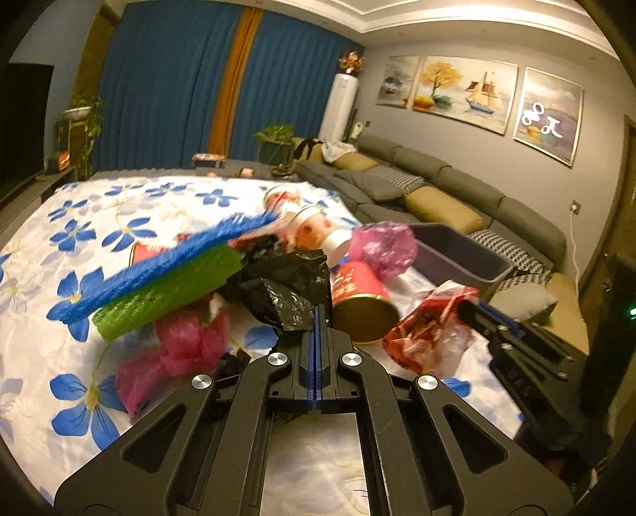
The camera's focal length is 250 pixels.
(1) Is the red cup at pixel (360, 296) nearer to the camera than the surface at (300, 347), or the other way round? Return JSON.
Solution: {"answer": "surface at (300, 347)"}
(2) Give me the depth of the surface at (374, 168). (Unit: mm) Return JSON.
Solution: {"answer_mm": 2384}
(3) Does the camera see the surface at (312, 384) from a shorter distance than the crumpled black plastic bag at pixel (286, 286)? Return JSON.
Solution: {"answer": true}
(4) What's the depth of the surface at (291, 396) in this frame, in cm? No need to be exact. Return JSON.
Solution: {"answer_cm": 7}
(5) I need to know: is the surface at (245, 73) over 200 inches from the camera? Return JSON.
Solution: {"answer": false}
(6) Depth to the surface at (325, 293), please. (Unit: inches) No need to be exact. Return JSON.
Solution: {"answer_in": 6}
